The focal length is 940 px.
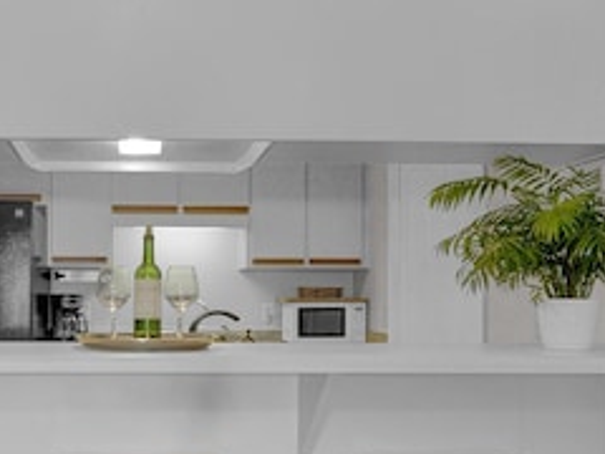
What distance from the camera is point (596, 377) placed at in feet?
8.89

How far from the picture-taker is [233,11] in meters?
2.54

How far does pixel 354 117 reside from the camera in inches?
101

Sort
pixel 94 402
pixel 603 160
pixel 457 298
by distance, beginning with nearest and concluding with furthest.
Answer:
pixel 94 402 → pixel 603 160 → pixel 457 298

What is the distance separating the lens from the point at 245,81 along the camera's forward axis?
99.3 inches

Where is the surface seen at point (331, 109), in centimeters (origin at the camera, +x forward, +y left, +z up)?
(256, -7, 30)

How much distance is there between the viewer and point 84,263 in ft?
17.4

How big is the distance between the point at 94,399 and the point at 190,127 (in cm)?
76

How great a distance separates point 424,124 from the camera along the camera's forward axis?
259 centimetres

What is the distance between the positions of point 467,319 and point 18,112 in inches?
119

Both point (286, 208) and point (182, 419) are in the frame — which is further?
point (286, 208)

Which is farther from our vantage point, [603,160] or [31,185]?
[31,185]

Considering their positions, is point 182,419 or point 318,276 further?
point 318,276

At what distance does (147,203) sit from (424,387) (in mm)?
3151

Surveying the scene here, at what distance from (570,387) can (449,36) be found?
3.28ft

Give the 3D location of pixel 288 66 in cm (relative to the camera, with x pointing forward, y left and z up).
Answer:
(255, 5, 42)

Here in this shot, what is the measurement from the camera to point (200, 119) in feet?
8.16

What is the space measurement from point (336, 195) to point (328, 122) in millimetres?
3038

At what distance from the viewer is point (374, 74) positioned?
8.48 feet

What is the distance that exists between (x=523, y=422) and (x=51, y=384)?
1282 millimetres

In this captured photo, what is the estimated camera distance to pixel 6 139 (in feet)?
7.90

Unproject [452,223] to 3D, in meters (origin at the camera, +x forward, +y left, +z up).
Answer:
(4.96, -0.74, 0.01)

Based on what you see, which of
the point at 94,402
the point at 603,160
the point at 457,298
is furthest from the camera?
the point at 457,298
